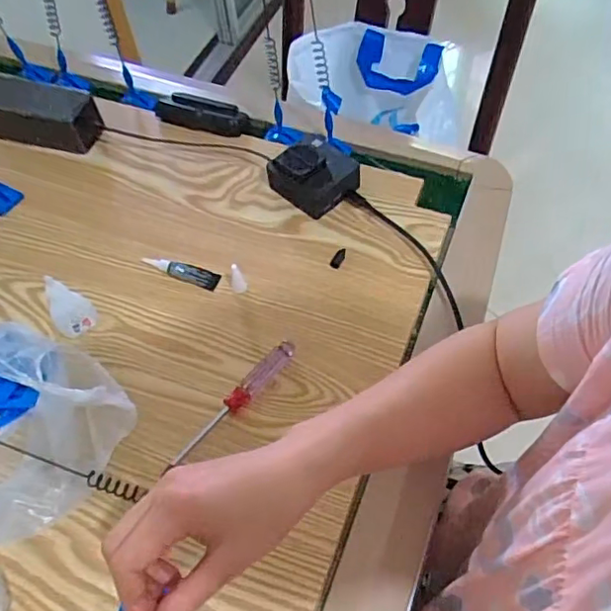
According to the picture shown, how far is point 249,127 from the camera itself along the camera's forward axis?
701 millimetres

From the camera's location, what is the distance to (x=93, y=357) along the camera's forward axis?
539 millimetres

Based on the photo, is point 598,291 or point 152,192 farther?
point 152,192

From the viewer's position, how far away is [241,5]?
7.058 feet

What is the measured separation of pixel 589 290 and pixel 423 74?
2.065 ft

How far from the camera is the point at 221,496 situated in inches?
12.15

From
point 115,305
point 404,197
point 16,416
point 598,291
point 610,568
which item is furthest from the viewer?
point 404,197

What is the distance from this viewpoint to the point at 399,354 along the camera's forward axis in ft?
1.725

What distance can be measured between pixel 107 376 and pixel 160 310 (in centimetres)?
8.2

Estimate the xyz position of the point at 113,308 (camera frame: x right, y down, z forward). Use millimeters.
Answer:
(-182, 5, 570)

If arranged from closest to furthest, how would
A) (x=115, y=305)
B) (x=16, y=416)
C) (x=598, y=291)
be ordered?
(x=598, y=291) < (x=16, y=416) < (x=115, y=305)

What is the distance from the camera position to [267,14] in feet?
7.473

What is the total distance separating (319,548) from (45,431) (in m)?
0.249

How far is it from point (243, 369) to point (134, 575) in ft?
0.790

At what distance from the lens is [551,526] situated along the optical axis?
12.05 inches

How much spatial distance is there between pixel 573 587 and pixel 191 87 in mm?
737

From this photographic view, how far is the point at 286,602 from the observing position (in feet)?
1.354

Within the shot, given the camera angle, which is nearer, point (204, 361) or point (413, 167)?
point (204, 361)

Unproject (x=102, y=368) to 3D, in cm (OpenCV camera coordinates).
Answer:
(-17.7, 5.7, 52.1)

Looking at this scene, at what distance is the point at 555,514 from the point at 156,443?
12.65 inches

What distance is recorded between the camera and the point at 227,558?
0.305m

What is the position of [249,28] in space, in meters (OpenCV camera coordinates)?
(-0.198, -1.041, 2.221)

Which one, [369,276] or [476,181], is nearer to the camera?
[369,276]
